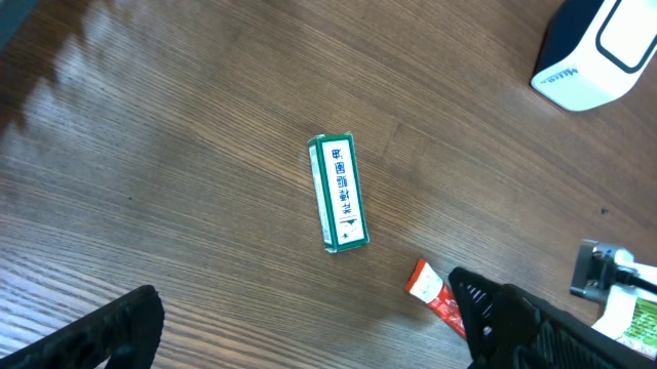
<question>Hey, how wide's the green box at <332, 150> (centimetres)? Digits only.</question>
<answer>3.6</answer>
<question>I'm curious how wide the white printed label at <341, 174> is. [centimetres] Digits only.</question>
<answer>2.3</answer>
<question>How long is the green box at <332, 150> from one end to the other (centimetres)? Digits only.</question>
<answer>9.3</answer>
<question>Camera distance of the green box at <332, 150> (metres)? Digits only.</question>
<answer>0.271</answer>
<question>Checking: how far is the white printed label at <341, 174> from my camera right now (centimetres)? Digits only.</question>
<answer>27.3</answer>
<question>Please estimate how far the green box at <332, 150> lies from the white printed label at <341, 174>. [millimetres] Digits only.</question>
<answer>21</answer>
